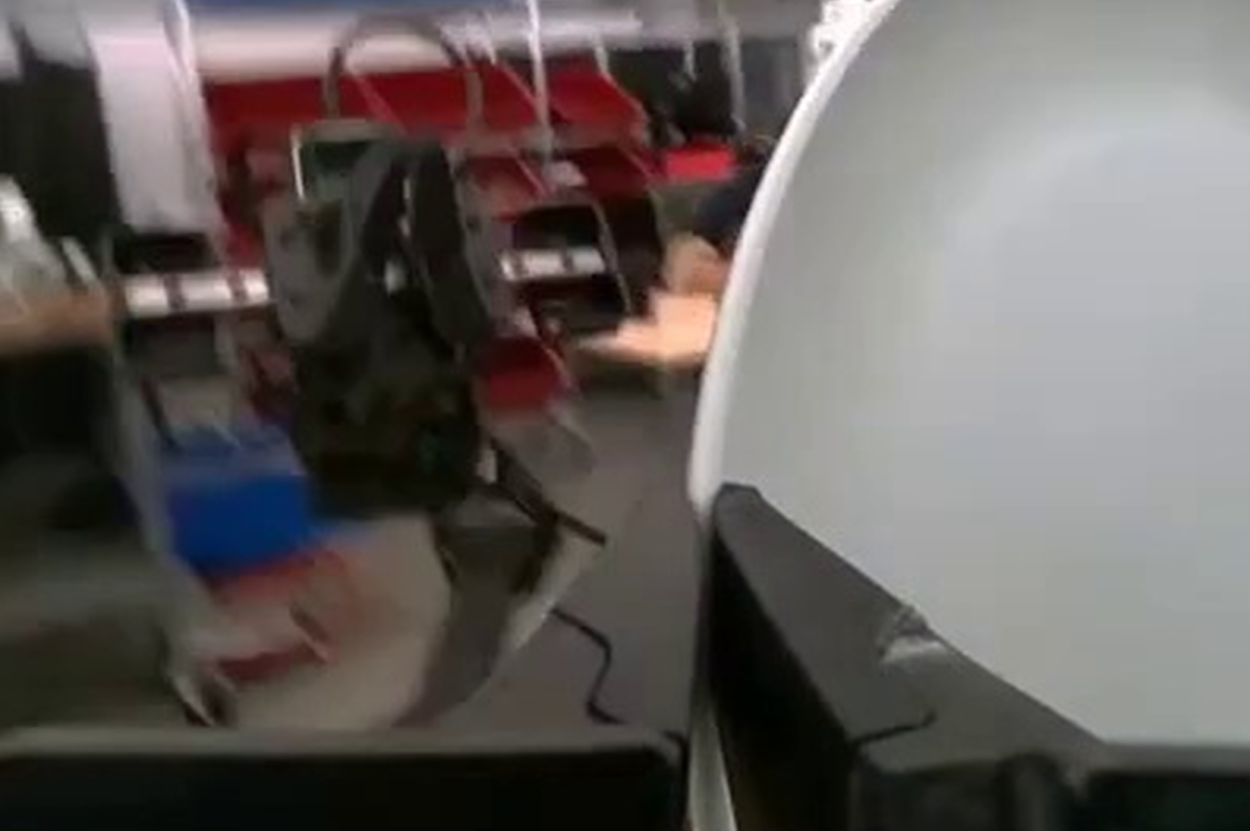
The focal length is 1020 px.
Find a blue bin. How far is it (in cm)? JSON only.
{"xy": [237, 495], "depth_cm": 229.5}
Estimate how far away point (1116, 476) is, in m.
0.151
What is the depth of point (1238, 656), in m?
0.150
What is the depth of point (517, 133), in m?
3.612
